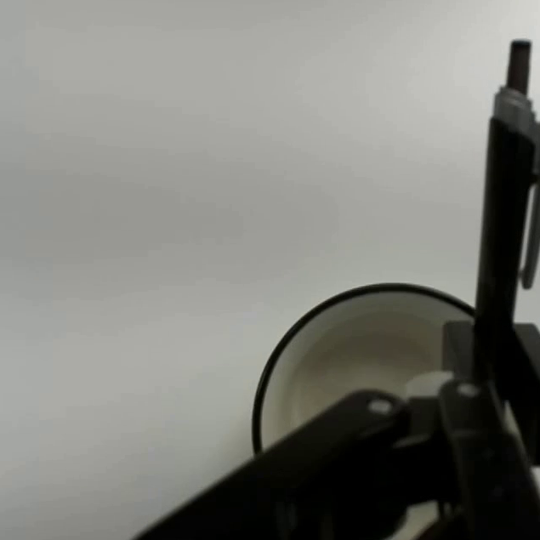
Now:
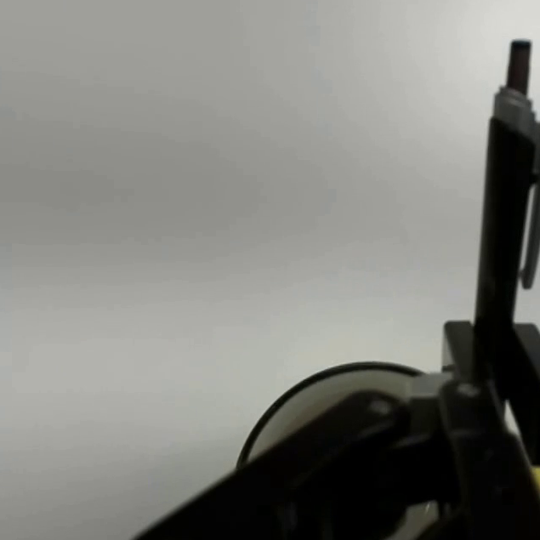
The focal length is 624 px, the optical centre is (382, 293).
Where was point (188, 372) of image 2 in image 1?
[221, 287]
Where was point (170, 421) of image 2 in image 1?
[202, 333]
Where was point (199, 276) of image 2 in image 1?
[237, 192]
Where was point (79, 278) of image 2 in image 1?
[119, 185]
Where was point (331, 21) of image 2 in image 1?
out of view
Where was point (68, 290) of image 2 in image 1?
[108, 197]
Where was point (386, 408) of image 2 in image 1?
on the gripper
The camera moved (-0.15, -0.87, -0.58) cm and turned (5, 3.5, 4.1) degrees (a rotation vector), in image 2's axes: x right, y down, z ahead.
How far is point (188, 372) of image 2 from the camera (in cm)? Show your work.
Match in image 1: (221, 287)
Lens distortion: small
Corrected for the turn = (221, 287) rotated by (-5, -3.5, -4.1) degrees = (181, 355)
Shift in y = 355 - 372 = -17 px
Pixels from centre = 355 - 293 = 62 px
Depth = (focal length * move down - pixels from centre * move ahead) / shift = (624 * (-0.87) - 62 * (-0.58)) / (-17) = (-542.88 - (-35.96)) / (-17) = -506.92 / (-17) = 29.8 cm
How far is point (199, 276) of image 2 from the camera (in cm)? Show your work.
Match in image 1: (237, 192)
Lens distortion: small
Corrected for the turn = (237, 192) rotated by (-5, -3.5, -4.1) degrees = (193, 258)
Shift in y = 258 - 276 = -18 px
Pixels from centre = 258 - 293 = -35 px
Depth = (focal length * move down - pixels from centre * move ahead) / shift = (624 * (-0.87) - (-35) * (-0.58)) / (-18) = (-542.88 - 20.3) / (-18) = -563.18 / (-18) = 31.3 cm
